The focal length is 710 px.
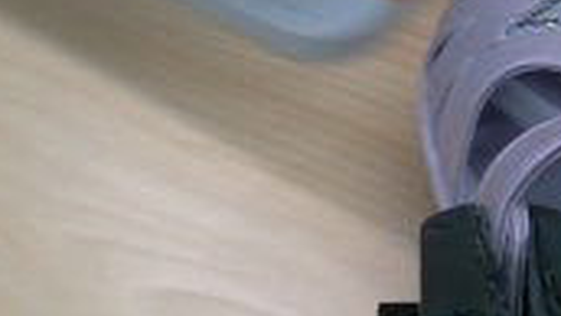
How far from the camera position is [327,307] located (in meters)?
0.187

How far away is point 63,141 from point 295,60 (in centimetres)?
7.5

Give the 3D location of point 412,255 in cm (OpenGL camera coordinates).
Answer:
(3.6, -2.7, -19.3)

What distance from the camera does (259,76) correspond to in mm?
240

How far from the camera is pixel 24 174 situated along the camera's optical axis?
230 millimetres

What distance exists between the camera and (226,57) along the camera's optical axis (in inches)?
9.74

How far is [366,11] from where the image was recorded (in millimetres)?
236

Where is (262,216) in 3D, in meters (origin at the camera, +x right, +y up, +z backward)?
(-0.004, -0.017, -0.208)

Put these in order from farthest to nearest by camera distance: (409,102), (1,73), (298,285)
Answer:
(1,73) → (409,102) → (298,285)

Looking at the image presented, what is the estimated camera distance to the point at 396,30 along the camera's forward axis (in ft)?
0.802

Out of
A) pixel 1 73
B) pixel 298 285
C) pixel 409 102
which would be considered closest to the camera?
pixel 298 285

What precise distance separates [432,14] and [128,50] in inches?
4.04

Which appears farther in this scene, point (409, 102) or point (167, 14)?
point (167, 14)

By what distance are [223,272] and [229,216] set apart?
0.018 metres

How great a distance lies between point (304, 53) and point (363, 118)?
3.1cm

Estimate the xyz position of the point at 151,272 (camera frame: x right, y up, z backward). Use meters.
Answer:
(-0.034, -0.031, -0.202)

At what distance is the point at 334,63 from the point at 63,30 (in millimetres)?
94

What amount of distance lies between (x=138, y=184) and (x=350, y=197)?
0.204ft

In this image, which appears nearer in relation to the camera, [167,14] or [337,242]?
[337,242]

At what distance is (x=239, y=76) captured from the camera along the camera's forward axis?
241mm

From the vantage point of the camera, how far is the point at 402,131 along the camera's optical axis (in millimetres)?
219

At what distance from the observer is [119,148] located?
0.231 meters
